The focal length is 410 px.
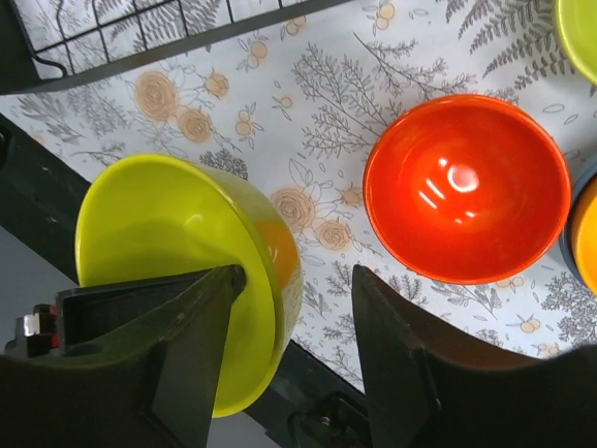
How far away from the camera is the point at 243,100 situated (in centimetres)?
31.8

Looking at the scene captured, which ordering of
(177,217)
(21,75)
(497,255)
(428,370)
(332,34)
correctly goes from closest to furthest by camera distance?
1. (428,370)
2. (177,217)
3. (497,255)
4. (332,34)
5. (21,75)

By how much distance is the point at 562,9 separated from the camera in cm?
20.1

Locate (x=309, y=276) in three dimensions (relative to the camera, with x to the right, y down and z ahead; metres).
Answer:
(0.010, 0.046, 0.363)

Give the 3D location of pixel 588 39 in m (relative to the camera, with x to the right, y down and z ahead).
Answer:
(0.160, -0.102, 0.222)

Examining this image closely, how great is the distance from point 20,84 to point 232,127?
0.16 metres

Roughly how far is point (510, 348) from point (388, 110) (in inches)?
8.81

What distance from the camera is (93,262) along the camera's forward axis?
190mm

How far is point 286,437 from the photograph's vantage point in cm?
44.8

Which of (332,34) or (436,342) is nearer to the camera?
(436,342)

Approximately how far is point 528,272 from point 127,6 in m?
0.37

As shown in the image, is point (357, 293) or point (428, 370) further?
point (357, 293)

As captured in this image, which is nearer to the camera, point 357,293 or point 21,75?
point 357,293

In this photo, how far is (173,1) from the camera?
0.30 metres

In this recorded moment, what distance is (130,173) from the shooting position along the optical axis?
0.562 ft

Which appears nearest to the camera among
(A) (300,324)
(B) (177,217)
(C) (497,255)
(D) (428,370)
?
(D) (428,370)

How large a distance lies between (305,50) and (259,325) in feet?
0.66

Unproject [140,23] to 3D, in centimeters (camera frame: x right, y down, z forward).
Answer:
(-12.4, -15.8, 31.4)

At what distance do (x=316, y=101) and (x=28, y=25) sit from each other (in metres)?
0.26

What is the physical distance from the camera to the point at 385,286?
4.69 inches

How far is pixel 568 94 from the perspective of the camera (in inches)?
10.36

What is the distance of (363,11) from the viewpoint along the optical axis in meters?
0.27

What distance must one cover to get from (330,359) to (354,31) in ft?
0.95
